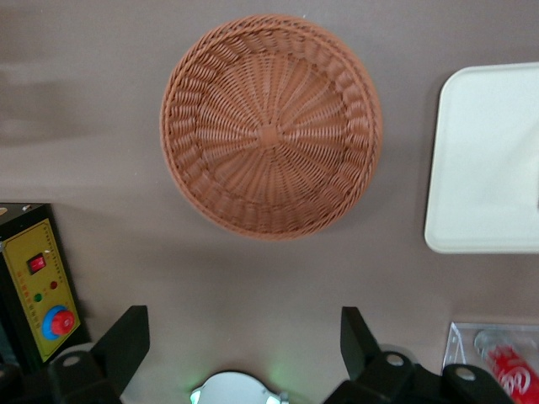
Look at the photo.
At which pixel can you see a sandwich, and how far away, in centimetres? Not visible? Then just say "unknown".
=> unknown
